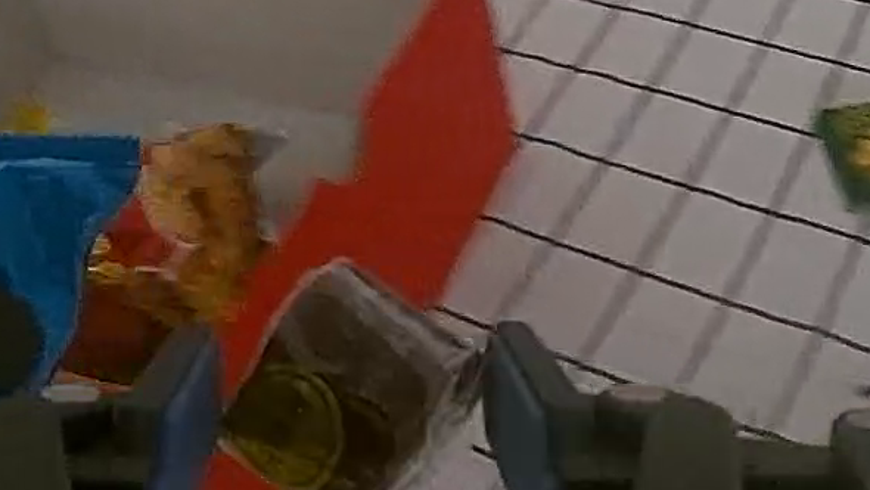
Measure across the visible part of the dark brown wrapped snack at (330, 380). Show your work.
True size ≈ 2.7 cm
Edges: (269, 336), (431, 454)
Size in the image = sqrt((431 - 269)^2 + (454 - 336)^2) = 200 px
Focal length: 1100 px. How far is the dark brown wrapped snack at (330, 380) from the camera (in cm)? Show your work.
Distance = focal length * true size / size in the image = 1100 * 2.7 / 200 = 14.8 cm
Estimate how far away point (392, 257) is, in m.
0.379
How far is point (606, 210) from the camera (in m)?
0.432
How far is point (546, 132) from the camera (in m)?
0.471
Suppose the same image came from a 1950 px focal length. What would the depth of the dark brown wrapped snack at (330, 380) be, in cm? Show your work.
Distance = focal length * true size / size in the image = 1950 * 2.7 / 200 = 26.3 cm
